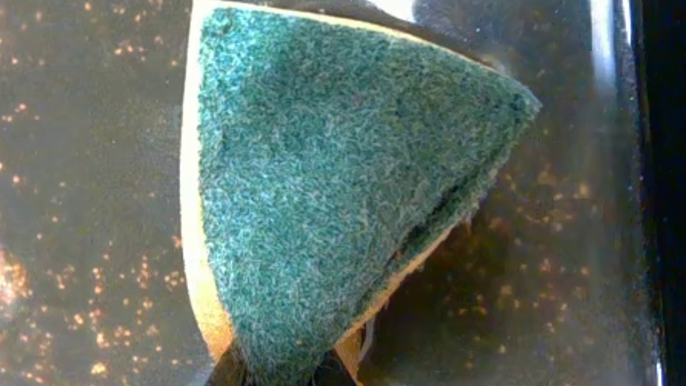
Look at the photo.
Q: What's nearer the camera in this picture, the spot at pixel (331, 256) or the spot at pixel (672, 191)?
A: the spot at pixel (331, 256)
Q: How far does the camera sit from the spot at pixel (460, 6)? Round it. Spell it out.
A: ten centimetres
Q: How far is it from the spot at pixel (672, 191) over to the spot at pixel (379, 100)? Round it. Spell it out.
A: six centimetres
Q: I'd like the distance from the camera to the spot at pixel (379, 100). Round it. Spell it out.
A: eight centimetres
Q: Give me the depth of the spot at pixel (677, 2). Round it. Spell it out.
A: nine centimetres
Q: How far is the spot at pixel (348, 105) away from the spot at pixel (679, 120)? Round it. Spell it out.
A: six centimetres
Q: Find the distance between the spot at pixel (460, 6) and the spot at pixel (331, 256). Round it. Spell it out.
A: six centimetres
